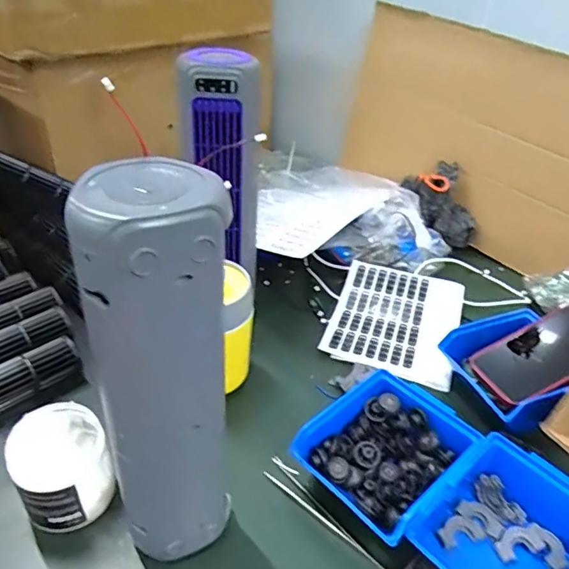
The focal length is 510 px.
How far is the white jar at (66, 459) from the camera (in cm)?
43.4
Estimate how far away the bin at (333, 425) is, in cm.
46.6
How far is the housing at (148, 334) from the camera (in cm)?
35.3
